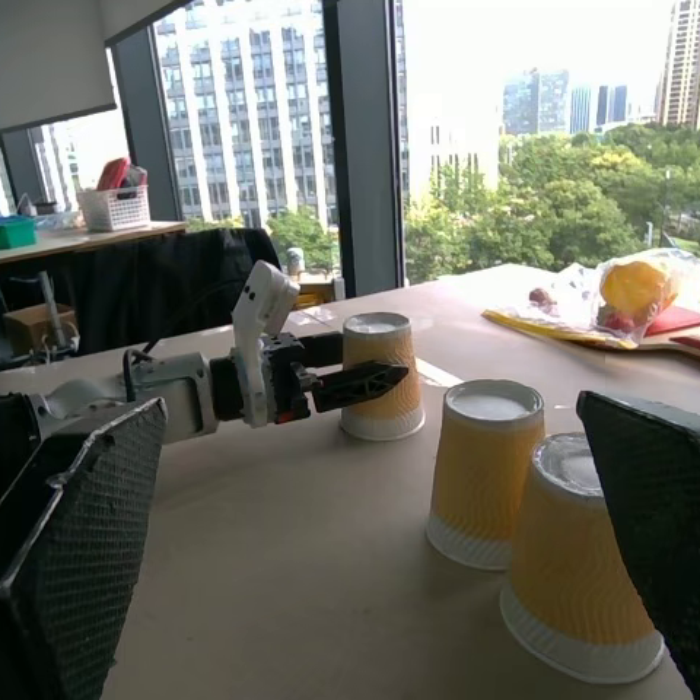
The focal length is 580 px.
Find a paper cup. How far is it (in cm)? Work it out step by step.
Position in the image: (492, 416)
Edge pixels: (473, 566), (499, 381)
Span in the image = √((499 - 473)² + (566 - 381)²) = 187 px
Actual span ≈ 10.1 cm
Distance = focal length × actual span / span in the image = 580 × 10.1 / 187 = 31.3 cm
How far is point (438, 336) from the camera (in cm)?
68.2
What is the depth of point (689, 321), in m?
0.592
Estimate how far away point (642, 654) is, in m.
0.239
